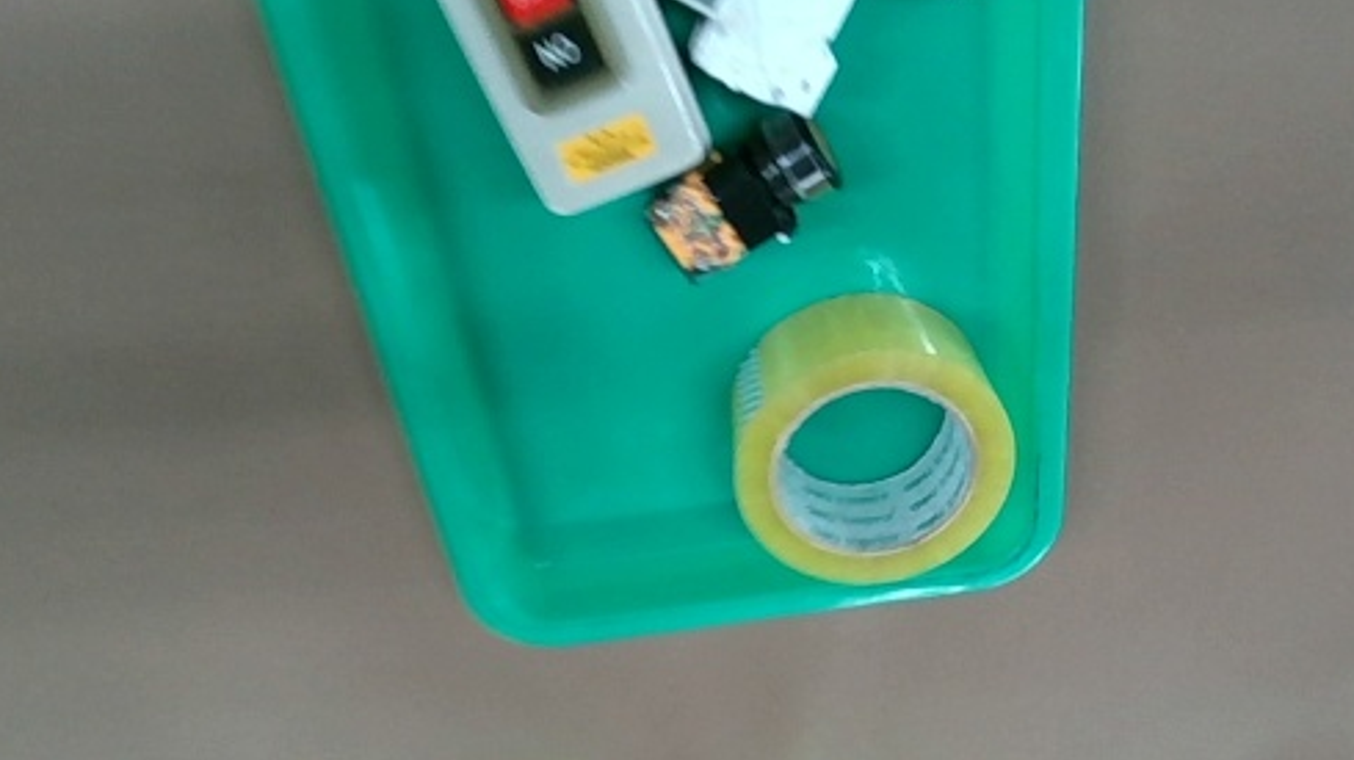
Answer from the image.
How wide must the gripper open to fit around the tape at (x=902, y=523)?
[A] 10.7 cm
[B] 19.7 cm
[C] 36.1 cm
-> A
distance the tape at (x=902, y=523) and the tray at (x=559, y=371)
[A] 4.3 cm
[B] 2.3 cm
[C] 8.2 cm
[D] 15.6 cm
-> D
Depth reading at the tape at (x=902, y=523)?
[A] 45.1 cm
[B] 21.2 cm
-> A
